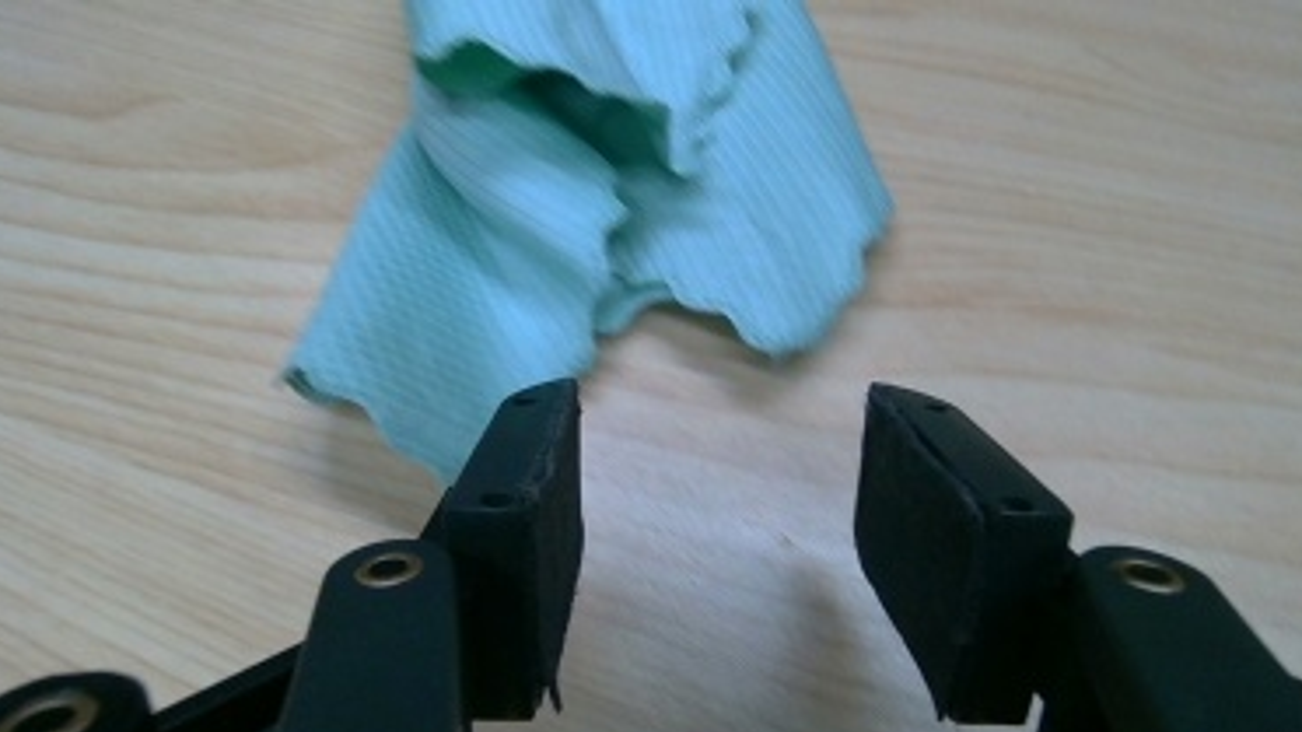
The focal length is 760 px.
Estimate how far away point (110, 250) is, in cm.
15.6
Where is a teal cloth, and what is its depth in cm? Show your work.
Location: (628, 169)
Edge pixels: (348, 239), (873, 239)
Size in pixels = 873 − 348 = 525 px
Physical size ≈ 9.6 cm
Distance = focal length × physical size / size in pixels = 760 × 9.6 / 525 = 13.9 cm
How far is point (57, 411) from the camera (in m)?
0.136
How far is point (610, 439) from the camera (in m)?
0.132
